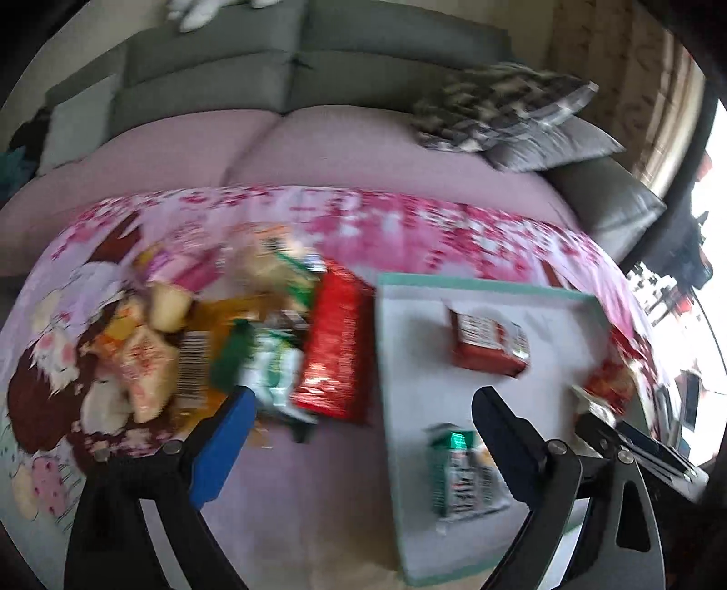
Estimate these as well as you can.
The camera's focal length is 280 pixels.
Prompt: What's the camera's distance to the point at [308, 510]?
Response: ~0.144 m

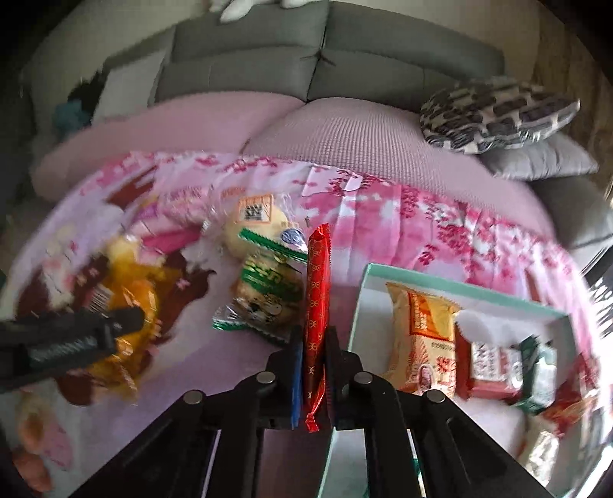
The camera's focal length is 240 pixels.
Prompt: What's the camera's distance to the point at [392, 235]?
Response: ~0.235 m

